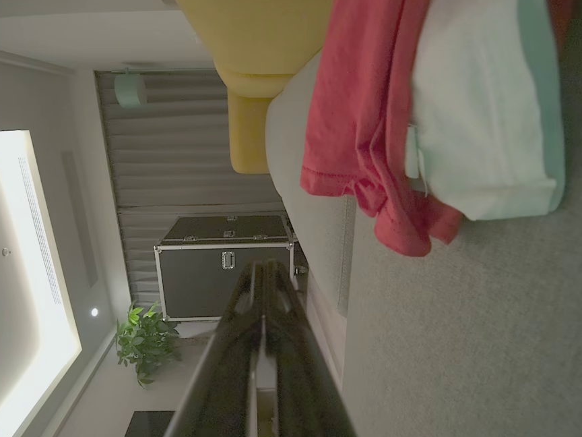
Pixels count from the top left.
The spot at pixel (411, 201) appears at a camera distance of 0.6 ft.
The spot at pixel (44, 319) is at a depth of 9.1 ft.
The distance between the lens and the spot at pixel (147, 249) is 12.5 ft.
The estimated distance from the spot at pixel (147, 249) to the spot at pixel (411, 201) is 13.3 ft.
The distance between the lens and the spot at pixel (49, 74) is 9.7 ft.
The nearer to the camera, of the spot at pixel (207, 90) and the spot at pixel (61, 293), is the spot at pixel (61, 293).
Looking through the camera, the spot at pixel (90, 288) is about 11.7 ft away.
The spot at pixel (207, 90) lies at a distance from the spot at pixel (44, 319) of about 9.0 ft.
